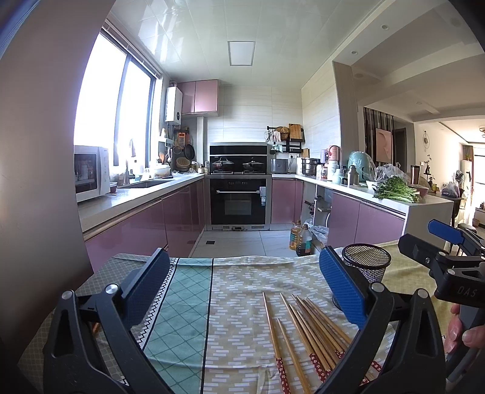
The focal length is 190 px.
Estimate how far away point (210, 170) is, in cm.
271.4
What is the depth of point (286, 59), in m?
1.84
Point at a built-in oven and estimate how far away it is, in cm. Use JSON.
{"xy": [239, 201], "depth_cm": 251.6}
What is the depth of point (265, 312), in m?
0.26
